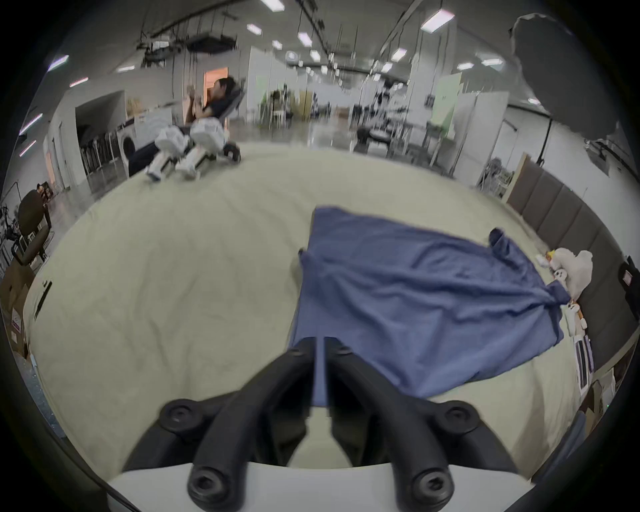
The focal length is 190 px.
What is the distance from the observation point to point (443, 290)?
0.25 meters

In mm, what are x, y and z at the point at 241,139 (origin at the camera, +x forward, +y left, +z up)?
(3190, 1626, 2420)

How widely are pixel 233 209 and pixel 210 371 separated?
0.30 meters

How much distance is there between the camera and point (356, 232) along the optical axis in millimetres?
330

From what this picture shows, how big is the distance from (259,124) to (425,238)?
5.95 m

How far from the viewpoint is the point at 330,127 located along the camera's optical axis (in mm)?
4615

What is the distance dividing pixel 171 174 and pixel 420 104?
18.764 feet

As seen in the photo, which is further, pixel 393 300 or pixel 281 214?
pixel 281 214

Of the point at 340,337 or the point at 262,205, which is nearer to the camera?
the point at 340,337

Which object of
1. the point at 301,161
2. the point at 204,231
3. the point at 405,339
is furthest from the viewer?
the point at 301,161

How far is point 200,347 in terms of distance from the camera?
0.16 m

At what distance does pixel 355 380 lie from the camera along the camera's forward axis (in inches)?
2.56

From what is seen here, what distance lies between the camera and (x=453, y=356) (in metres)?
0.18

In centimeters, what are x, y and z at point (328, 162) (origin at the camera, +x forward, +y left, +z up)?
(62.5, -2.9, 33.6)

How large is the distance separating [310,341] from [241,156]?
753mm

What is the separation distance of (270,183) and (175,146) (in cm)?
44.2

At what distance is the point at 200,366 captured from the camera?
5.65 inches

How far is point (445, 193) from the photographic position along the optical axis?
1.970 ft

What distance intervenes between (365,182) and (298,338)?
0.49 meters

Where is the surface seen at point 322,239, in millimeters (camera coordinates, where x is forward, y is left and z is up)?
(302, -4, 27)

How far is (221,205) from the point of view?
35.3 cm

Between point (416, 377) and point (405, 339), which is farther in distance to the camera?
point (405, 339)

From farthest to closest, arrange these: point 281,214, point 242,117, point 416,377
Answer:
point 242,117 > point 281,214 > point 416,377
